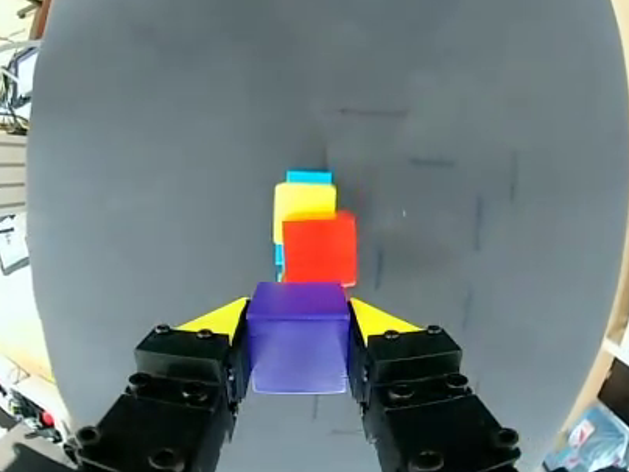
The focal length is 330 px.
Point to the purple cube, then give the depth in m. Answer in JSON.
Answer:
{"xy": [296, 334], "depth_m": 0.093}

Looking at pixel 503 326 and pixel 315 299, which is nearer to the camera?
pixel 315 299

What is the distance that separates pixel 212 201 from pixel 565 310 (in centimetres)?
35.9

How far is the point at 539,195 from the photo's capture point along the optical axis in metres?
0.242

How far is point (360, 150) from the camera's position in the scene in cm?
24.3

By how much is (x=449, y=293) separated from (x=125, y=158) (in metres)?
0.305

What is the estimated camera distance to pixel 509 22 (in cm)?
21.2

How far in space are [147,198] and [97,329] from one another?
0.545 feet

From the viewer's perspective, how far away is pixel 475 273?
0.258 m

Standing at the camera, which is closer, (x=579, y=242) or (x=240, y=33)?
(x=240, y=33)

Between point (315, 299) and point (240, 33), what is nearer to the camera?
point (315, 299)

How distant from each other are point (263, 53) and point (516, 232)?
0.262 metres

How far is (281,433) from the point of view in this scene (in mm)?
301

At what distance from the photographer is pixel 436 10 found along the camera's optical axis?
21.5 cm

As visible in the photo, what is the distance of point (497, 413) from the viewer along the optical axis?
0.290m

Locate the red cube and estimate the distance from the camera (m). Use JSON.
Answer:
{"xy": [318, 250], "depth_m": 0.138}

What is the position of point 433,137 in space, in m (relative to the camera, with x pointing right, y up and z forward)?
(0.094, 0.075, 0.238)

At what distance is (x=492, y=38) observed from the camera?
217 millimetres

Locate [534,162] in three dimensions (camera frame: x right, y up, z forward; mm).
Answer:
(194, 56, 237)
